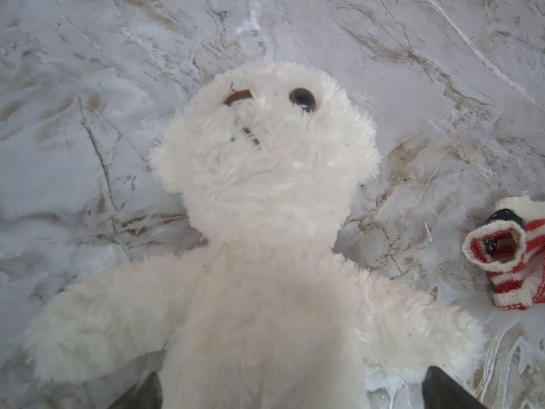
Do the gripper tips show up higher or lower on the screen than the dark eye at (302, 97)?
Lower

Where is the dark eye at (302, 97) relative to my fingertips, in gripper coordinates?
0.008 meters to the right, 0.086 meters up, 0.092 meters forward

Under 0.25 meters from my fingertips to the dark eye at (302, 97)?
Yep

